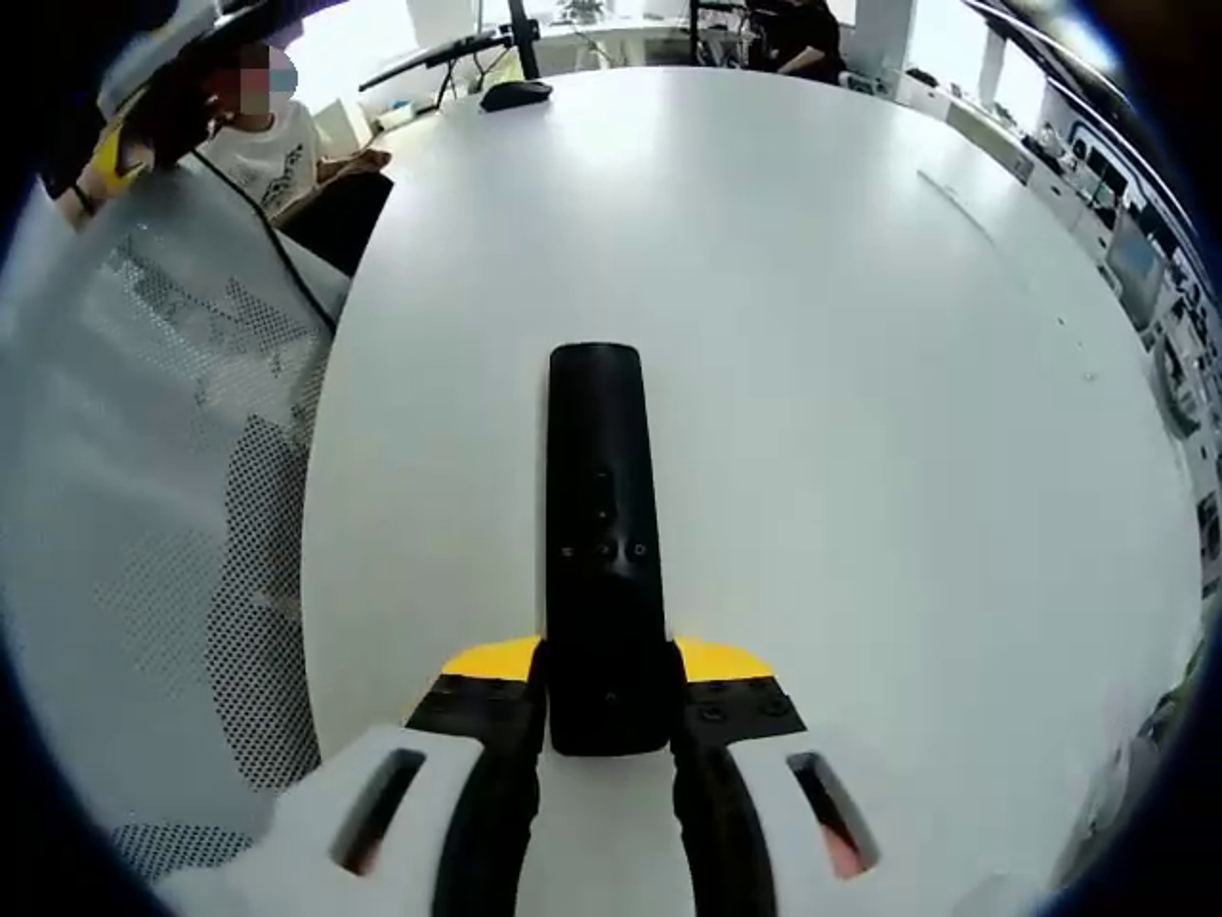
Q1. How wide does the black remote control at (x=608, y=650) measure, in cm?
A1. Approx. 3.5 cm

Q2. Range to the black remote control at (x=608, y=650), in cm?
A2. Approx. 10.8 cm

